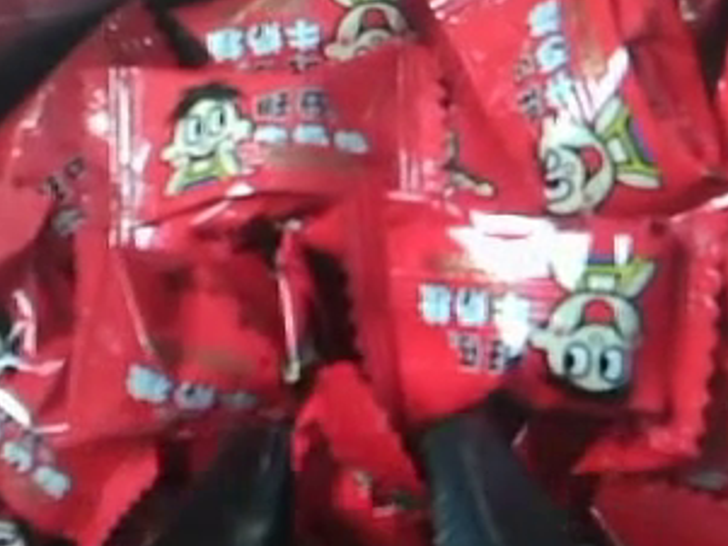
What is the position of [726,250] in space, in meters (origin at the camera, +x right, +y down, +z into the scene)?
(0.037, -0.002, 0.123)

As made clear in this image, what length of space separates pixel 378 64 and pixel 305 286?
0.098ft

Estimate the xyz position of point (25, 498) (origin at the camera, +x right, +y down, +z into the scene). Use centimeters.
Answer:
(-4.2, 2.8, 15.0)

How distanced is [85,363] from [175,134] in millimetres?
29

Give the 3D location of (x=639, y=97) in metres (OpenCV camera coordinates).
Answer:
(0.030, -0.019, 0.127)

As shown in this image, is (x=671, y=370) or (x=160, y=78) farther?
(x=160, y=78)

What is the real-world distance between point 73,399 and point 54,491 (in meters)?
0.015

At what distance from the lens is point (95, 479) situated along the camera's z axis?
0.145m

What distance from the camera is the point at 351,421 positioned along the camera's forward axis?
128 mm

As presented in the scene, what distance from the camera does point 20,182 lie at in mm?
150

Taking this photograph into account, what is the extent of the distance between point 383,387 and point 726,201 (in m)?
0.042

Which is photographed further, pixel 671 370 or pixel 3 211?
pixel 3 211

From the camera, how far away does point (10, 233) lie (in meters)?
0.147

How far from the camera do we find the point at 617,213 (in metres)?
0.129

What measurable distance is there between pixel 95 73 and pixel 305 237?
3.6 cm

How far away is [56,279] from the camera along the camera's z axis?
15.1 centimetres

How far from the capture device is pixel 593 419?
0.132 m

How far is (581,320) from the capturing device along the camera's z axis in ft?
0.401

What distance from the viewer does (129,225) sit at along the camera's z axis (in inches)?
5.37

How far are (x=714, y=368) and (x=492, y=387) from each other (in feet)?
0.076
